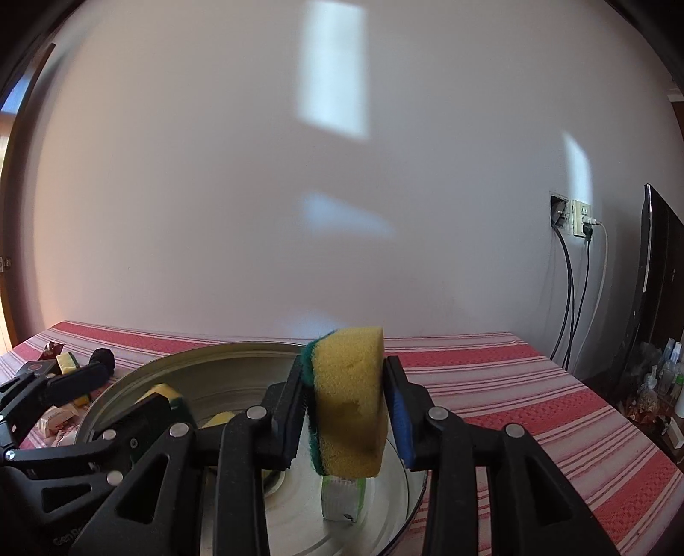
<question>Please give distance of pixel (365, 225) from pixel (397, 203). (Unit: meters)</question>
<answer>Approx. 0.063 meters.</answer>
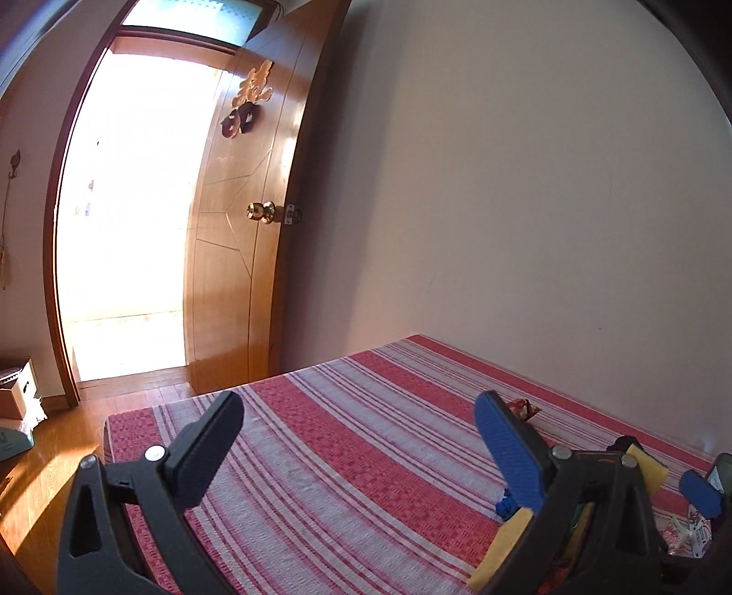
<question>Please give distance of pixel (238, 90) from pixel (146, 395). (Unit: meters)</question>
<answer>Approx. 1.532 meters.</answer>
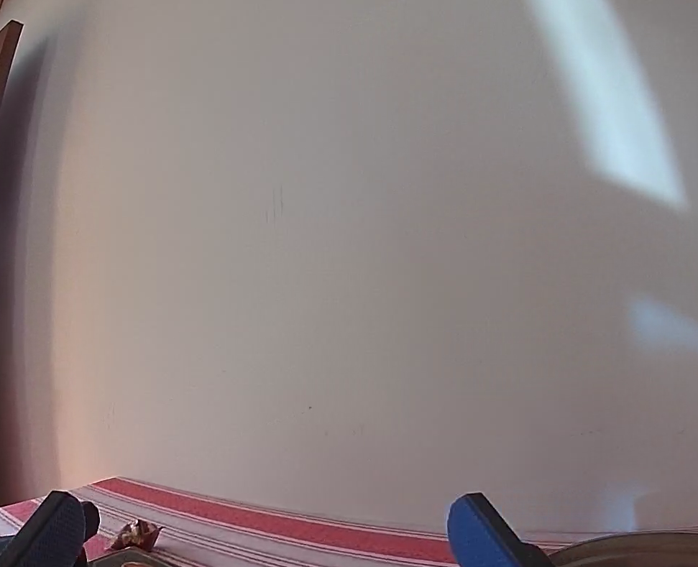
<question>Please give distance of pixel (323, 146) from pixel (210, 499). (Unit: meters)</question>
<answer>Approx. 0.488 meters.</answer>
